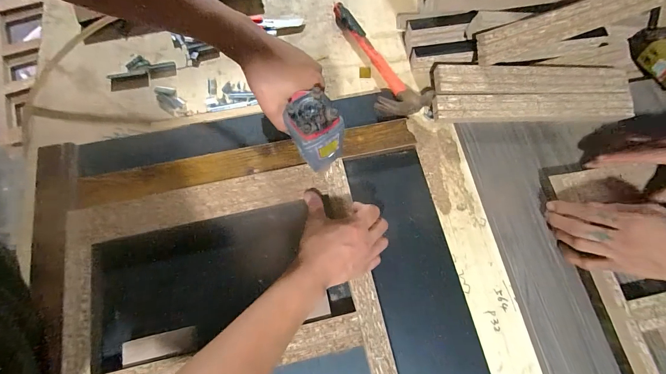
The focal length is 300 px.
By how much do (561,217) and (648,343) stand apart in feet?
0.587

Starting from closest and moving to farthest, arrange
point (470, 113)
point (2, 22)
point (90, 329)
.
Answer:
point (90, 329) → point (470, 113) → point (2, 22)

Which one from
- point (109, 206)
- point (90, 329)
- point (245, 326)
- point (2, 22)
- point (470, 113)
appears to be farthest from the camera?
point (2, 22)

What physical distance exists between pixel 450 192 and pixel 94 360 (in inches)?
20.14

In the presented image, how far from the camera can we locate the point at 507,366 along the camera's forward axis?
399 millimetres

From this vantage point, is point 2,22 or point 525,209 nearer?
point 525,209

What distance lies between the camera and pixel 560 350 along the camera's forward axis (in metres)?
0.398

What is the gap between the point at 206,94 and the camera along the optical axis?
49.8cm

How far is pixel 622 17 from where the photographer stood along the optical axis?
19.13 inches

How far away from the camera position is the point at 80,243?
38.5 centimetres

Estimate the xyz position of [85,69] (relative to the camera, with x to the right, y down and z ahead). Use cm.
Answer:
(-41.6, -19.8, 51.0)

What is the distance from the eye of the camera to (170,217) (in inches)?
15.84

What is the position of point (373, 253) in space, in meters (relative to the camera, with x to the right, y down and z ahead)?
(0.051, 0.082, 0.377)

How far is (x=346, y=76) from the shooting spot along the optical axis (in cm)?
52.7

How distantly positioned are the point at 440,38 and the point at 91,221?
588 millimetres

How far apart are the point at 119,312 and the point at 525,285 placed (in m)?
0.536

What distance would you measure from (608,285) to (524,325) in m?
0.116

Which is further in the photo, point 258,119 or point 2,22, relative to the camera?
point 2,22

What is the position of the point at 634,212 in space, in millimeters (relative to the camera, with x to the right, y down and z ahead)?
(368, 31, 369)

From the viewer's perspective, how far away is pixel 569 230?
396mm

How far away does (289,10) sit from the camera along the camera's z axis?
22.08 inches

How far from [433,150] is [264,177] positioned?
26.8 centimetres

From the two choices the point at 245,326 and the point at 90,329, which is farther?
the point at 90,329
